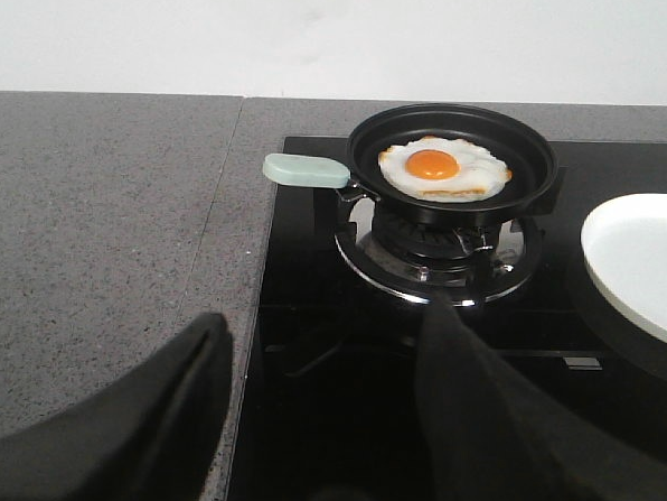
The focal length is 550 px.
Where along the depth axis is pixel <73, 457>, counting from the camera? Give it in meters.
0.069 m
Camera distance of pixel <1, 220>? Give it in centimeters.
50.3 cm
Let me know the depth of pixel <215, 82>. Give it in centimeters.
67.5 cm
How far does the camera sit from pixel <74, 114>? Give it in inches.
25.4 in
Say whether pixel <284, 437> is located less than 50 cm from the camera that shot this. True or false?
True
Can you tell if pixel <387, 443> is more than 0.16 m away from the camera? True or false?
True
